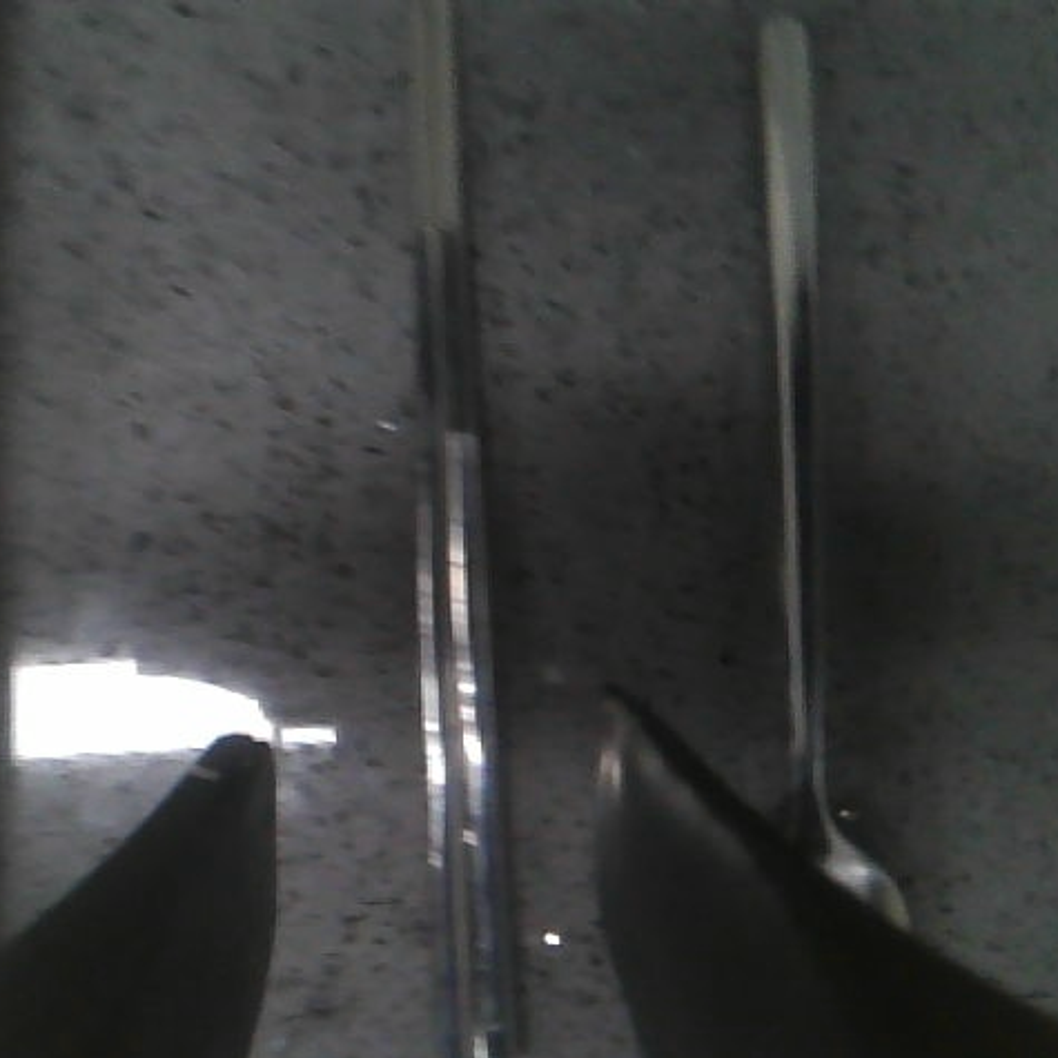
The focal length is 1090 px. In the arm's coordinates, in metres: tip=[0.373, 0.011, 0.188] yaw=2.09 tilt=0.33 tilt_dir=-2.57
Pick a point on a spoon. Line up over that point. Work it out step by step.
Spoon: at (787, 87)
Spot straight below the gripper: (453, 682)
Error right in the picture ~ 0.059 m
Error up in the picture ~ 0.099 m
Picture right, in the arm's axes = (cos(yaw), sin(yaw)) = (cos(2.09), sin(2.09)) = (-0.496, 0.868)
Picture up, in the arm's axes = (-sin(yaw), cos(yaw)) = (-0.868, -0.496)
Move = error right * picture right + error up * picture up = 0.059 * (-0.496, 0.868) + 0.099 * (-0.868, -0.496) = (-0.115, 0.002) m
New position = tip + move = (0.373, 0.011) + (-0.115, 0.002) = (0.258, 0.013) m
Length of the move = sqrt((-0.115)**2 + 0.002**2) = 0.115 m
Lined up to begin with (within 0.02 m)? 0.115 >= 0.02, so no
